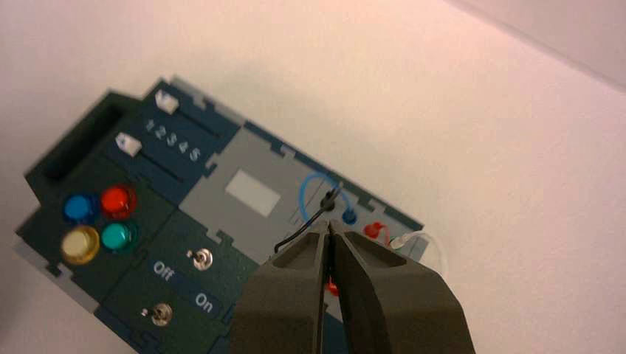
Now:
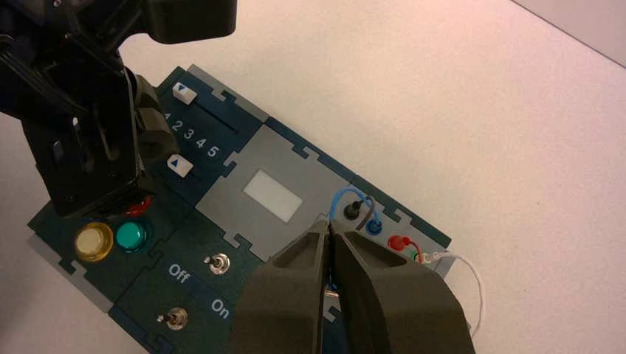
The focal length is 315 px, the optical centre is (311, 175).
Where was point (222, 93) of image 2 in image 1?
[203, 100]
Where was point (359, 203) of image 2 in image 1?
[333, 195]
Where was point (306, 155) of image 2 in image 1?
[283, 154]
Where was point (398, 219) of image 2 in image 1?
[372, 209]
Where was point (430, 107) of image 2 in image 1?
[403, 109]
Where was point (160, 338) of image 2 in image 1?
[145, 335]
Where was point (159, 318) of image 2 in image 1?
[144, 312]
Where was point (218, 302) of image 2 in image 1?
[202, 296]
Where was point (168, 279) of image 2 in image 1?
[153, 276]
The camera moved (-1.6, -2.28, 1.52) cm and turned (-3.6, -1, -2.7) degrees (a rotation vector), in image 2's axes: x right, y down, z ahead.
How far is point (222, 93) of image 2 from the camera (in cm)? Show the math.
In image 1: (203, 100)
Lens distortion: small
Corrected for the turn = (203, 100) rotated by (3.6, 1, 2.7) degrees = (211, 74)
Disparity in y = 74 - 93 = -19 px
Pixels from centre = 74 - 175 = -101 px
Depth = (focal length * move down - pixels from centre * move ahead) / disparity = (315 * (-2.28) - (-101) * 1.52) / (-19) = (-718.2 - (-153.52)) / (-19) = -564.68 / (-19) = 29.7 cm
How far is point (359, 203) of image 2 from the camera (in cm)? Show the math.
In image 1: (333, 195)
Lens distortion: small
Corrected for the turn = (333, 195) rotated by (3.6, 1, 2.7) degrees = (338, 176)
Disparity in y = 176 - 203 = -27 px
Pixels from centre = 176 - 175 = 1 px
Depth = (focal length * move down - pixels from centre * move ahead) / disparity = (315 * (-2.28) - 1 * 1.52) / (-27) = (-718.2 - 1.52) / (-27) = -719.72 / (-27) = 26.7 cm
